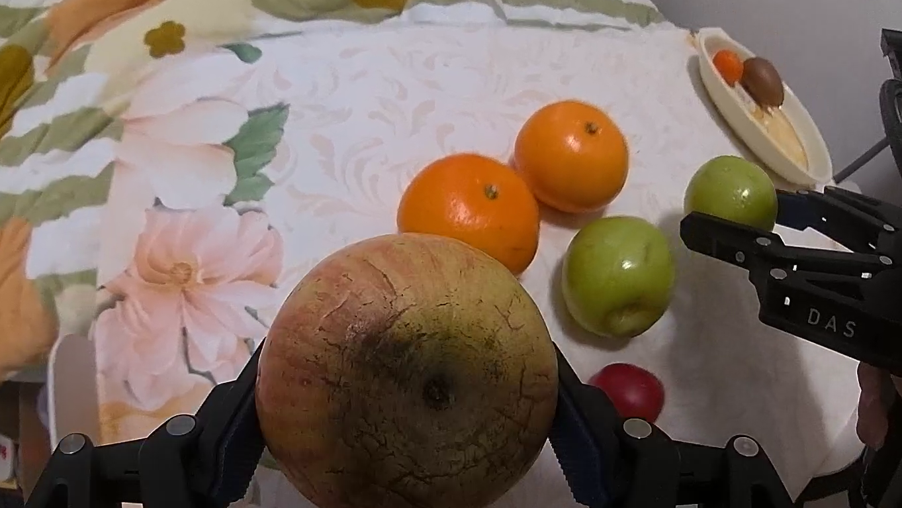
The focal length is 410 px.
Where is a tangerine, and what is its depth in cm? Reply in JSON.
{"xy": [474, 199], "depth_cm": 14.7}
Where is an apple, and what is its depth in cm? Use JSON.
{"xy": [617, 271], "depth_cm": 14.1}
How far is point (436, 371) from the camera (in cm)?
6.9
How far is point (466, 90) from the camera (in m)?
0.240
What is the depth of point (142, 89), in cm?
21.1
